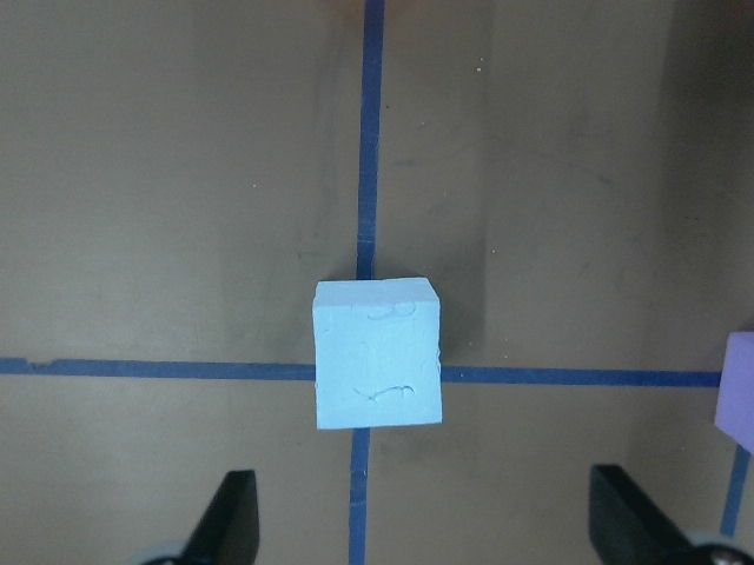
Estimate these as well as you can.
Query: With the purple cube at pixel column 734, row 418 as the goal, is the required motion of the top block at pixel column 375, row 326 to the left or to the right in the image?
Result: right
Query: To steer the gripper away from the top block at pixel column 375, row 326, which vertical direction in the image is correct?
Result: down
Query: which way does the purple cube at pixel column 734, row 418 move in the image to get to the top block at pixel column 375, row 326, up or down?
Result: up
